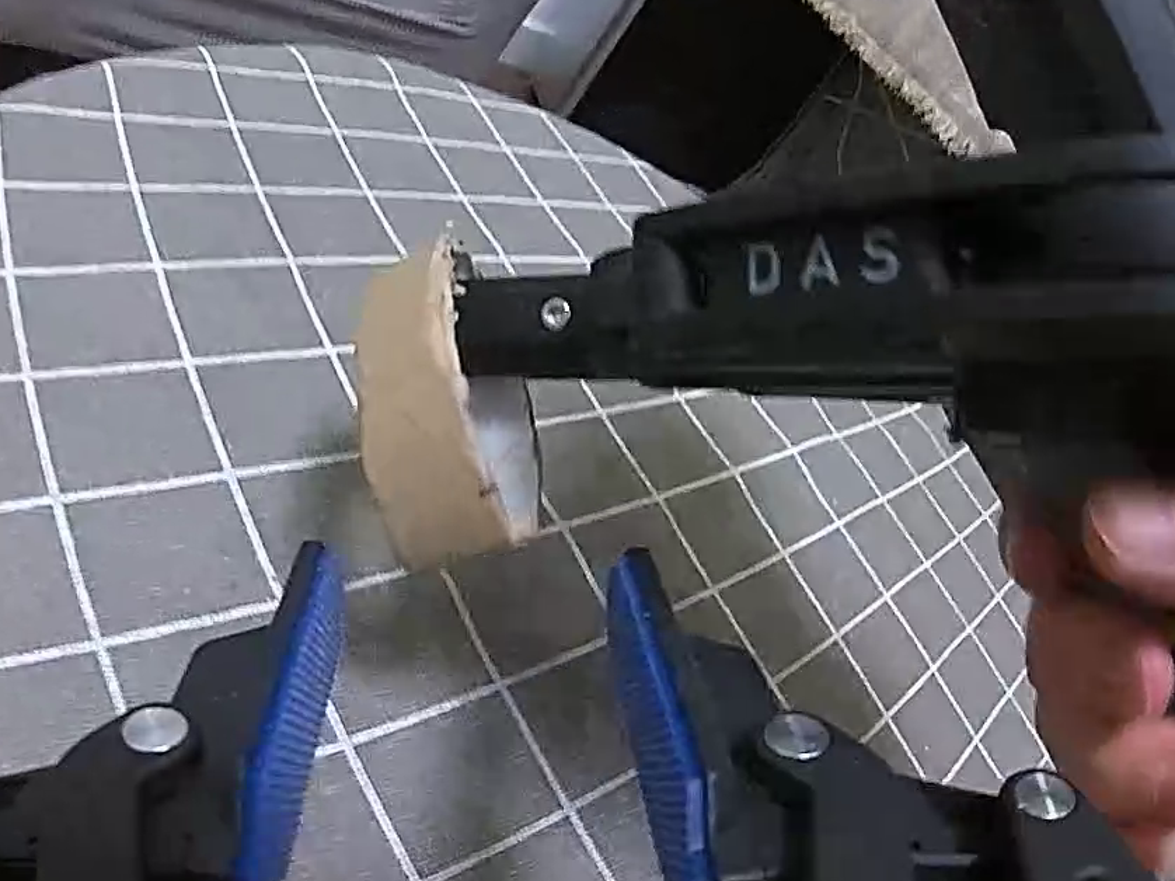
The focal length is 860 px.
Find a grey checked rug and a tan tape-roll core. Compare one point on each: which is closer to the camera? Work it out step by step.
Grey checked rug: at (27, 429), depth ≈ 16.6 cm
Tan tape-roll core: at (447, 442), depth ≈ 13.4 cm
Comparison: 13.4 < 16.6
Answer: tan tape-roll core
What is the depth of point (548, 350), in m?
0.136
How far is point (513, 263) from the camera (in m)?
0.297
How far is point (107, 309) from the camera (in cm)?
19.8
